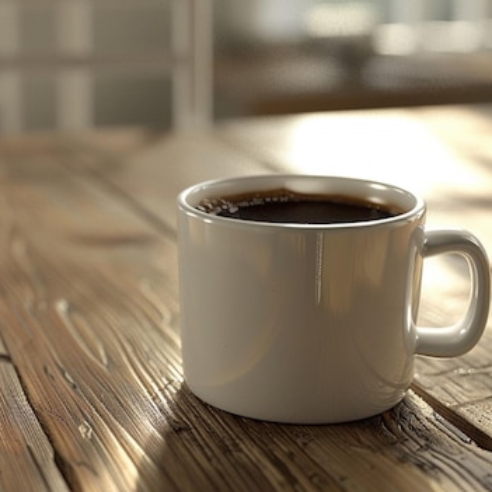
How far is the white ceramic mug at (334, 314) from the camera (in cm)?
55.0
